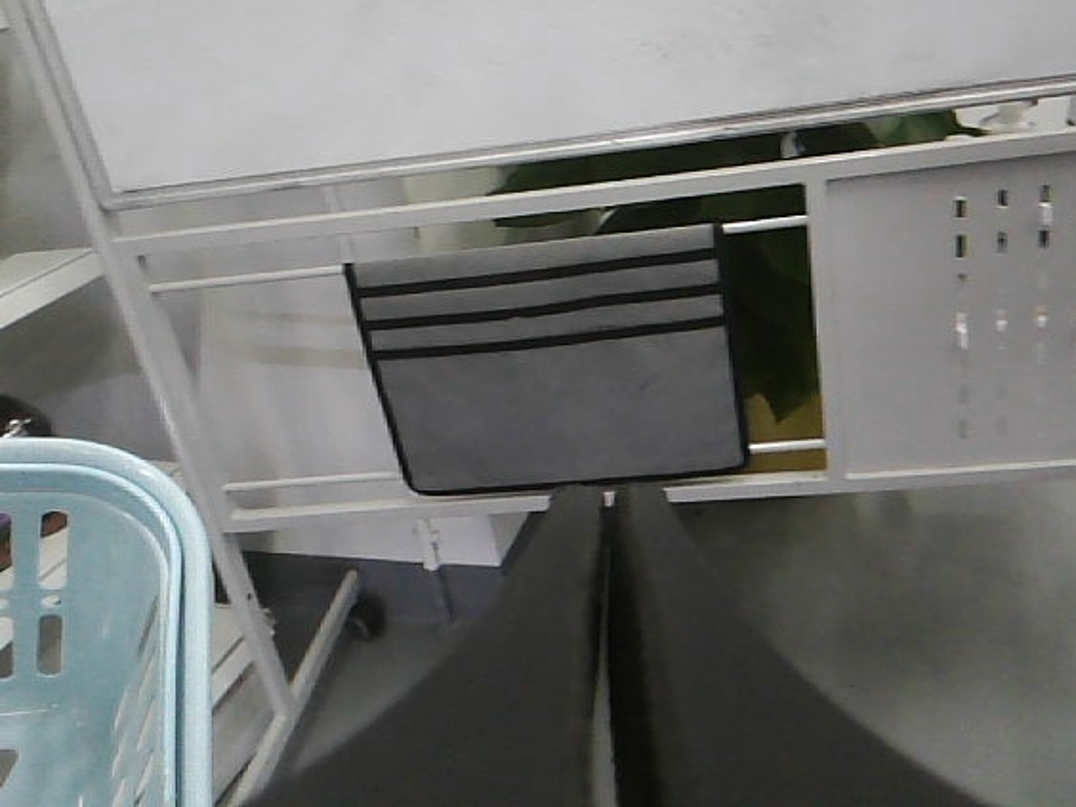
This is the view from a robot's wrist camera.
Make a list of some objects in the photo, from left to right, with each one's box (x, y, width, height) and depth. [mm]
light blue plastic basket: [0, 439, 212, 368]; 325 mm
gray cloth with black stripes: [347, 225, 399, 269]; 999 mm

